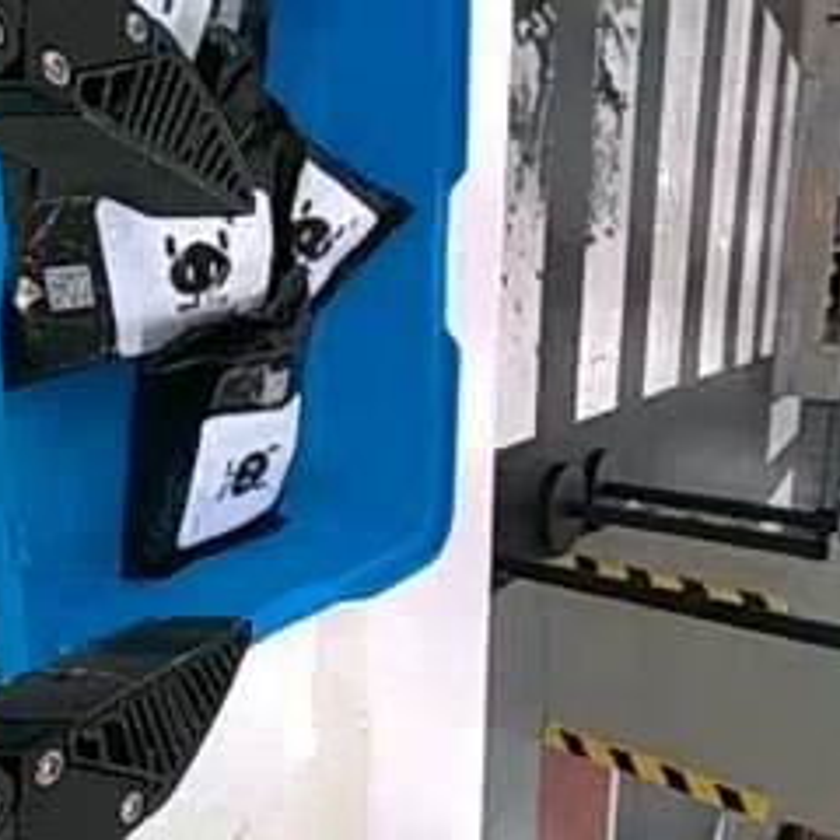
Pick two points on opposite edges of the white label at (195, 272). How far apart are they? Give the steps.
Real size ≈ 6.1 cm
Opposite edges: (111, 278), (268, 268)
Apparent size = √((268 - 111)² + (278 - 268)²) = 157 px
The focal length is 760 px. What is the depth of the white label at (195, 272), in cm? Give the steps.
Depth = focal length · real size / apparent size = 760 · 6.1 / 157 = 29.5 cm
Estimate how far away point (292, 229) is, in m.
0.330
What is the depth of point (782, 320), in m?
6.445
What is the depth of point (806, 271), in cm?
661.2
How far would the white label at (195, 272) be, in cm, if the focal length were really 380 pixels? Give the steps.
Depth = focal length · real size / apparent size = 380 · 6.1 / 157 = 14.8 cm
